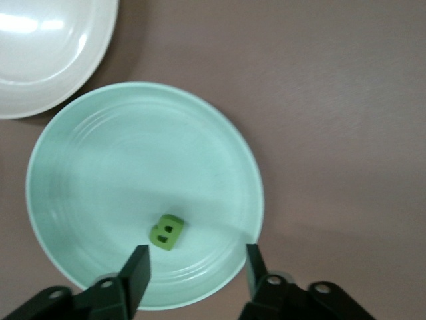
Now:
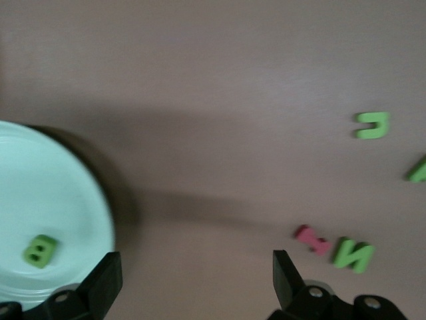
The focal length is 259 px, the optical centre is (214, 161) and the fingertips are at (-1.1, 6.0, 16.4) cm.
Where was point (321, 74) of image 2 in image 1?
out of view
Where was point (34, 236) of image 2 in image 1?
[161, 216]
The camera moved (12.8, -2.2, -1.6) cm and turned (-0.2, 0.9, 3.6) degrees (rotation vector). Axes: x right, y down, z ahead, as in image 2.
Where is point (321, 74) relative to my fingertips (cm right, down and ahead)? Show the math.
Match in image 1: out of view, so can't triangulate
Depth by eye: about 22.5 cm
Right of the camera = (x - centre x) * depth / focal length = (321 - 214) * 22.5 / 259 = 9.3 cm
Down from the camera = (y - centre y) * depth / focal length = (74 - 161) * 22.5 / 259 = -7.6 cm
Offset = (right, down, depth) - fingertips = (9.3, -7.6, 22.5) - (-1.1, 6.0, 16.4) = (10.4, -13.6, 6.1) cm
Would closing now pinch that exact spot? no
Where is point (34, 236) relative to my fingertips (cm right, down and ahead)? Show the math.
Match in image 1: (161, 216)
Lens distortion: small
Corrected for the turn = (161, 216) rotated by (0.2, -0.9, -3.6) degrees = (160, 219)
Disparity in x = 160 - 34 = 126 px
Pixels from centre = 160 - 214 = -54 px
Depth = (focal length * move right - pixels from centre * move ahead) / disparity = (259 * 12.8 - (-54) * (-1.6)) / 126 = (3315.2 - 86.4) / 126 = 3228.8 / 126 = 25.6 cm
Right of the camera: about -18.0 cm
Down from the camera: about 7.5 cm
Offset = (right, down, depth) - fingertips = (-18.0, 7.5, 25.6) - (-1.1, 6.0, 16.4) = (-16.9, 1.5, 9.2) cm
Would closing now pinch that exact spot? no
